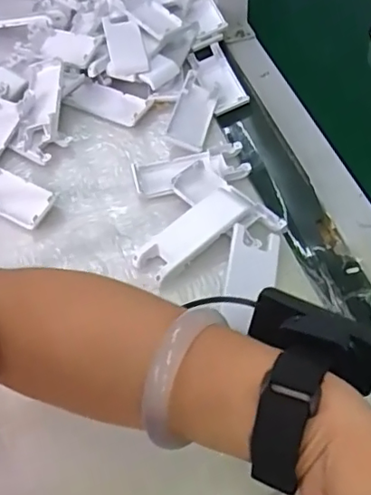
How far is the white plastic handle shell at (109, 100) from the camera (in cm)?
57.6
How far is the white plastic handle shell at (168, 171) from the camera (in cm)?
50.9
